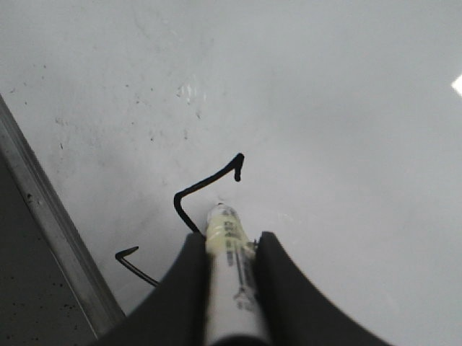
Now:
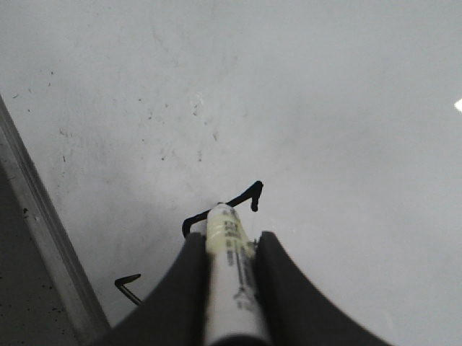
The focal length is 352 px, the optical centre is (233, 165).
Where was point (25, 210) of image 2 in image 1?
[29, 195]
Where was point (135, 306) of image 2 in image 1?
[135, 275]
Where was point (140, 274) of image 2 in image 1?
[138, 247]
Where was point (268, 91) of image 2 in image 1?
[245, 69]
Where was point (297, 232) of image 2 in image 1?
[277, 197]
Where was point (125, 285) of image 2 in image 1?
[125, 258]
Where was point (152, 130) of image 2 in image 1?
[140, 113]
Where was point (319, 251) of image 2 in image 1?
[298, 213]
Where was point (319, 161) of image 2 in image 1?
[294, 131]
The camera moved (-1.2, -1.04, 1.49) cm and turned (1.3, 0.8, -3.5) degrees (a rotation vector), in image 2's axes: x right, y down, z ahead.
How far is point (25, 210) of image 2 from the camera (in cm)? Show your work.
Same point in image 1: (29, 195)
Lens distortion: small
Without the rotation = (29, 195) rotated by (-1.3, -0.8, 3.5) degrees = (20, 191)
Parallax in y = 191 - 210 = -19 px
Pixels from centre = 191 - 165 = 26 px
Depth = (focal length * move down - pixels from centre * move ahead) / parallax = (352 * (-1.04) - 26 * 1.49) / (-19) = (-366.08 - 38.74) / (-19) = -404.82 / (-19) = 21.3 cm
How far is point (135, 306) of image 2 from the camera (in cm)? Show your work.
Same point in image 1: (135, 275)
Lens distortion: small
Without the rotation = (135, 275) rotated by (-1.3, -0.8, 3.5) degrees = (122, 278)
Parallax in y = 278 - 306 = -28 px
Pixels from centre = 278 - 165 = 113 px
Depth = (focal length * move down - pixels from centre * move ahead) / parallax = (352 * (-1.04) - 113 * 1.49) / (-28) = (-366.08 - 168.37) / (-28) = -534.45 / (-28) = 19.1 cm
